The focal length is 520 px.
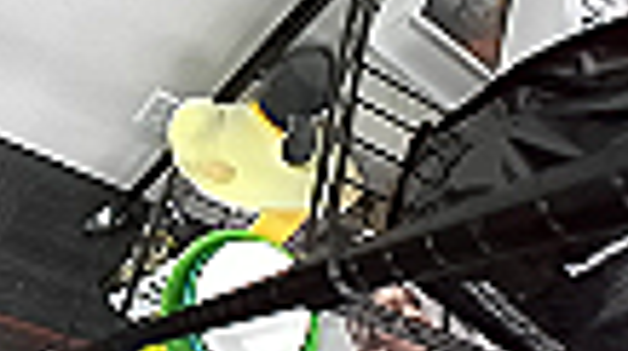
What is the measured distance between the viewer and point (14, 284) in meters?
1.026

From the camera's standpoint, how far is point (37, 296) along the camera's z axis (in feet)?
3.429

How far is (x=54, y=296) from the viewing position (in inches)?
41.92

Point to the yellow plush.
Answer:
(233, 152)

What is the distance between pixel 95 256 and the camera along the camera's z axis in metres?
1.141

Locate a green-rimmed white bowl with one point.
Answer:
(244, 325)
